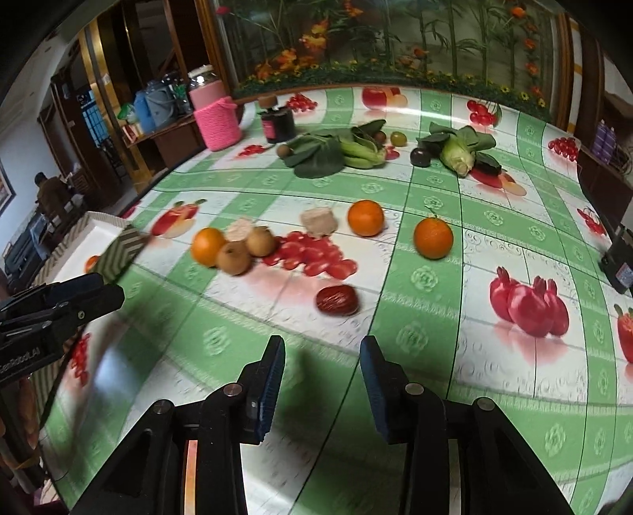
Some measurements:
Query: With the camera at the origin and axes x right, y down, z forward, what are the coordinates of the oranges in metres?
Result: [0.082, -0.031, 0.158]
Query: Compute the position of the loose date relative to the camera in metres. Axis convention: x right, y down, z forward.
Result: [0.011, 0.011, 0.150]
